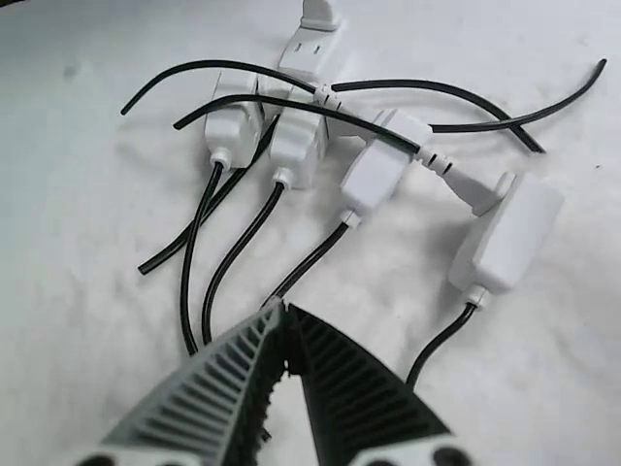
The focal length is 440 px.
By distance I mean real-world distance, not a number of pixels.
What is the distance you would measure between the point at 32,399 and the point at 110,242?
0.260 feet

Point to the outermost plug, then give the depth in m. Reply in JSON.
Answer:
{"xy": [509, 233], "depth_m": 0.164}

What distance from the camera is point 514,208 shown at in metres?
0.167

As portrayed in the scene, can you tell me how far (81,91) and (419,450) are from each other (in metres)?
0.311

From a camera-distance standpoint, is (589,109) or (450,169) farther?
(589,109)

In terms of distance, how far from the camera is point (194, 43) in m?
0.303

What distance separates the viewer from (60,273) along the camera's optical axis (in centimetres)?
22.4

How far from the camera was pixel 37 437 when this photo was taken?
0.601 feet

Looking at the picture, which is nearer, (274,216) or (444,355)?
(444,355)

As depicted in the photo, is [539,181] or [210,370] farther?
[539,181]

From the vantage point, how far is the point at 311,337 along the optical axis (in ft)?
0.371

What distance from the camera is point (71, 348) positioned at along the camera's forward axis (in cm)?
20.2

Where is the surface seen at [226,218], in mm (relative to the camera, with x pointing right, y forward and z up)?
(-44, 224, 7)

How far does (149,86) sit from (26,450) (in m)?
0.201

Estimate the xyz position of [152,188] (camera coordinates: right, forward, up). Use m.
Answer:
(-0.088, 0.243, 0.024)

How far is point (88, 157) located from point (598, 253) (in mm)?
271

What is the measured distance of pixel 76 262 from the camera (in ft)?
0.740

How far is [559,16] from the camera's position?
0.849ft
